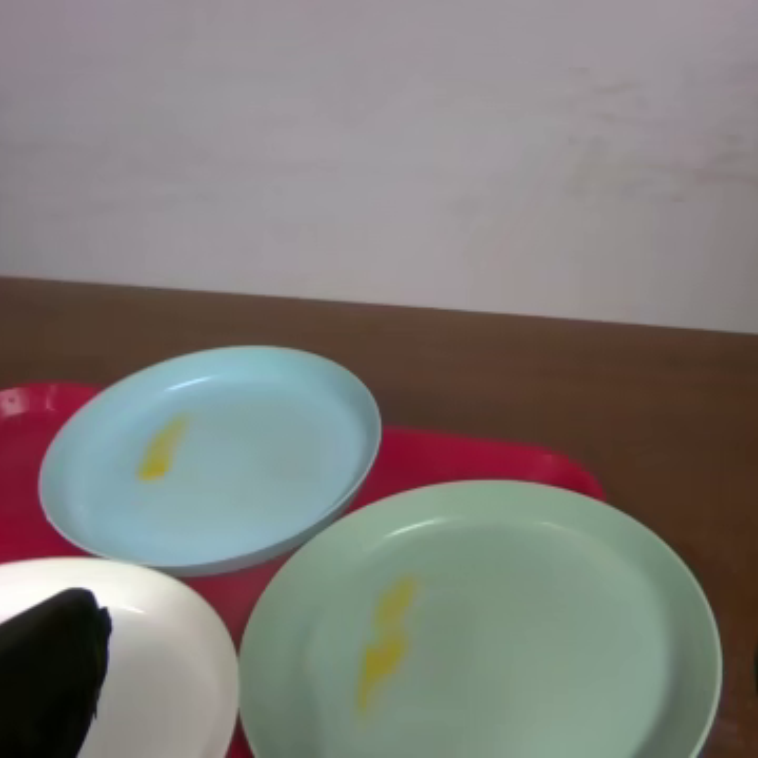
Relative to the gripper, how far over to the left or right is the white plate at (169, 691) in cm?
left by 10.5
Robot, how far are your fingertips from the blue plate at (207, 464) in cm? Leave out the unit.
33.2
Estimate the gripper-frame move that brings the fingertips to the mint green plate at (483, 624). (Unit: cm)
right by 2.3, down by 15.1, forward by 15.5
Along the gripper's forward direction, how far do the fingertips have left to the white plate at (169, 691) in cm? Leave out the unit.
12.3
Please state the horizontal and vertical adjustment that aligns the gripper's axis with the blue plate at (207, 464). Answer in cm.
left by 13.1, down by 14.2
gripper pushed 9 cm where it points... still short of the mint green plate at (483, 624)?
Yep
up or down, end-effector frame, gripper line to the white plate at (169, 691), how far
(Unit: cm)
down by 15.8
